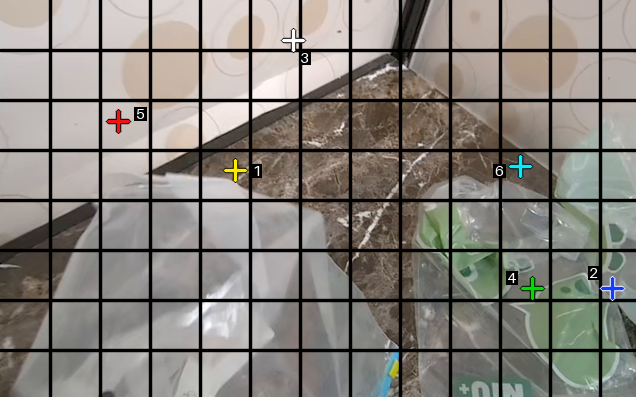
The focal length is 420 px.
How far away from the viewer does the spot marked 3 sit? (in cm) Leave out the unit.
59.4
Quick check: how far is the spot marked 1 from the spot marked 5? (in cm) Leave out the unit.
14.3
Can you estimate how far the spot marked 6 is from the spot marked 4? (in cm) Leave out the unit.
19.3
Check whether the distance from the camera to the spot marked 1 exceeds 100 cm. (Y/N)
N
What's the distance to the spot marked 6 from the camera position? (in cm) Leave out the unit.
59.8
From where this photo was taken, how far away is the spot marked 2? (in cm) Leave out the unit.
44.9
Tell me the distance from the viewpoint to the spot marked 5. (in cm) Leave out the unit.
47.8
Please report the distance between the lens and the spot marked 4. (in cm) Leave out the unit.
47.1
